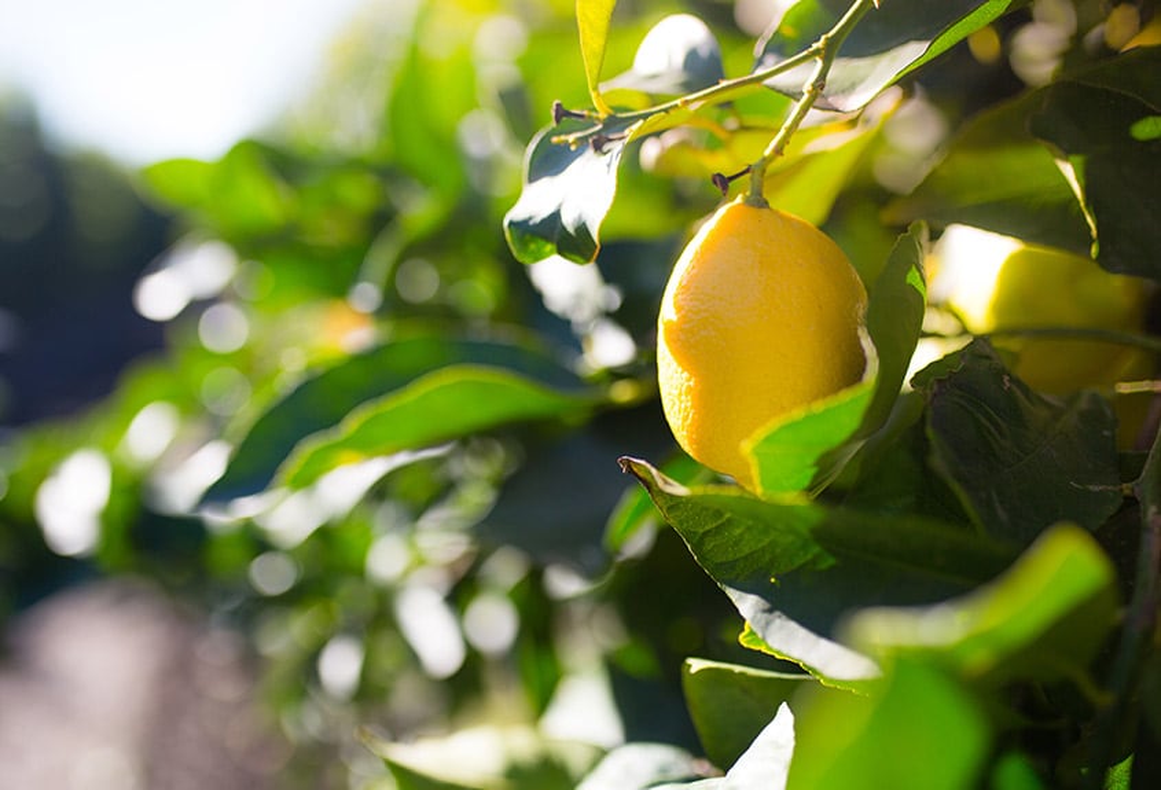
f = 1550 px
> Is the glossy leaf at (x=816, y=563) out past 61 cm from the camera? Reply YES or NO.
NO
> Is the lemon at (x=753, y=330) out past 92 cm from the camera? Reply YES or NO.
NO
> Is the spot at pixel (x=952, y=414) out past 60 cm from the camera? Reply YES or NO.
NO
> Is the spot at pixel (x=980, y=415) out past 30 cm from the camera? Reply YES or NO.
YES
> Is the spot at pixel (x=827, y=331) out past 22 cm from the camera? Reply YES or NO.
YES
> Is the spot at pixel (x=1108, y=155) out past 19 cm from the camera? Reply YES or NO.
YES
